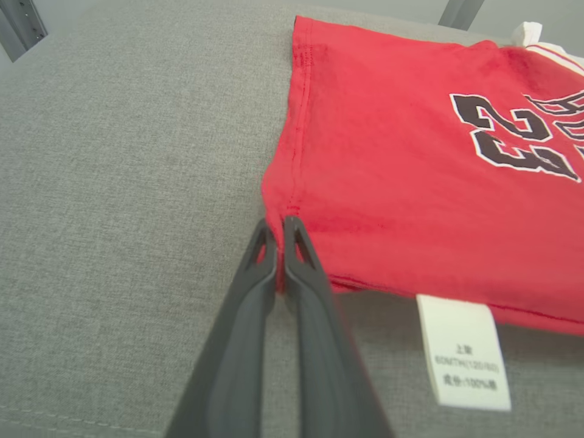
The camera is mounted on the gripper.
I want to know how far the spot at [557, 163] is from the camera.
235 millimetres
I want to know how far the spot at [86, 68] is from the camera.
242 millimetres
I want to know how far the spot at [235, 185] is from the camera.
189 millimetres
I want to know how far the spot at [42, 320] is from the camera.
141 millimetres
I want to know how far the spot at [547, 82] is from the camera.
297 millimetres
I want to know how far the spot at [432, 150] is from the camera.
221 millimetres
